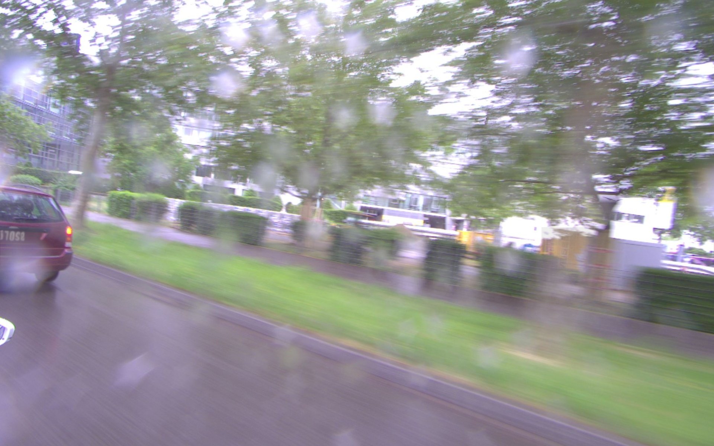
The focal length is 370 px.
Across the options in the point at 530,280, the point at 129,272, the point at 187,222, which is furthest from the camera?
the point at 187,222

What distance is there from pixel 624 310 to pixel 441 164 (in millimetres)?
12530

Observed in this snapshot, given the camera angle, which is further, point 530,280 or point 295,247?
point 295,247

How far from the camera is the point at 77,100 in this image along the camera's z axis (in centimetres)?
1563

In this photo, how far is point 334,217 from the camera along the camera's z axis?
156ft

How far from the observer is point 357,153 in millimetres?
17107

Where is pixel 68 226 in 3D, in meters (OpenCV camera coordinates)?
(-4.13, -0.08, 5.22)

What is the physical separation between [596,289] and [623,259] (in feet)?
31.8

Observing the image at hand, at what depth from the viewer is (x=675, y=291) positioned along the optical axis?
9960 millimetres

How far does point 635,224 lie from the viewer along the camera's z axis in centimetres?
5661

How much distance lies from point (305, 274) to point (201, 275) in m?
4.20

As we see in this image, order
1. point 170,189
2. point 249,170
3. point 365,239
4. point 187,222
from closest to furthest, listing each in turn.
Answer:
point 365,239
point 249,170
point 187,222
point 170,189

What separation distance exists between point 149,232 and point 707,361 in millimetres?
21170

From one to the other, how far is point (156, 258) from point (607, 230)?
48.0ft

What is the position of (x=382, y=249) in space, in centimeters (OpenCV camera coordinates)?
(94, 64, 1477)

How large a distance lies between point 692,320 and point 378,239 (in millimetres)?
9744

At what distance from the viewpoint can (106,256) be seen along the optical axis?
7.94m

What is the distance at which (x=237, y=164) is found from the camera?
2059 cm

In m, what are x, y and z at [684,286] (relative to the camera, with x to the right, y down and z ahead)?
(8.75, 1.39, 9.87)

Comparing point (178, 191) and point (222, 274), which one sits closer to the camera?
point (222, 274)

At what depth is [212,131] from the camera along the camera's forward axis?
18.0 meters

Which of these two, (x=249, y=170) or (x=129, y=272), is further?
(x=249, y=170)

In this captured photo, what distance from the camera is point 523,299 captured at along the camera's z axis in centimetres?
1172
